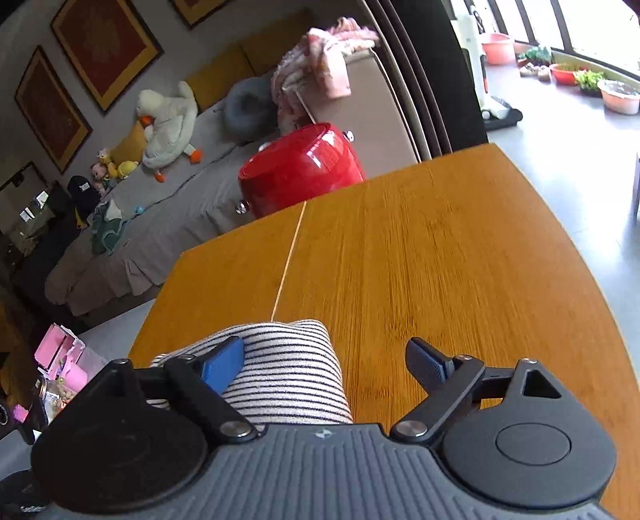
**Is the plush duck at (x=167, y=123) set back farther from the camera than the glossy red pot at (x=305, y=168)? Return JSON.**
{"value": true}

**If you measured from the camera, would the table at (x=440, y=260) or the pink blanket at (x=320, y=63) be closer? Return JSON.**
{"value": "table"}

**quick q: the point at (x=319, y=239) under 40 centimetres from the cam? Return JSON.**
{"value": true}

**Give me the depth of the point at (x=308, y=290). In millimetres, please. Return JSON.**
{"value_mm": 280}

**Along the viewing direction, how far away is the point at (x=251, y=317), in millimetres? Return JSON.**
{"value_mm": 292}

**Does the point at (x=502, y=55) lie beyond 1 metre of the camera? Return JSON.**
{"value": true}

